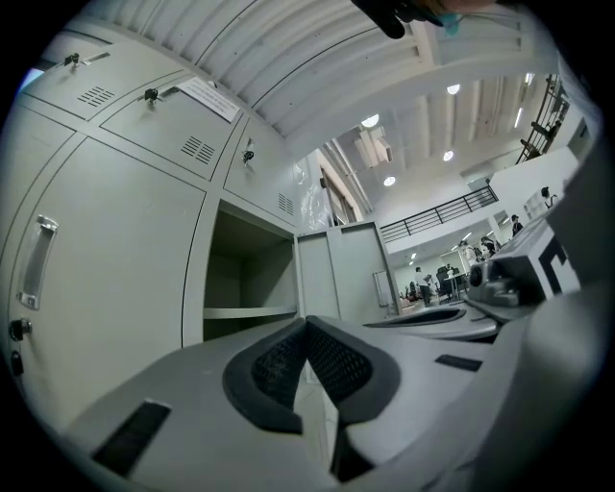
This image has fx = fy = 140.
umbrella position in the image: Can't see any umbrella
farther object (point 413,204 | point 216,140): Point 413,204
locker pixel: 245,288
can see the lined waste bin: No
farther-by point 407,194 vs point 311,310: 4407 mm
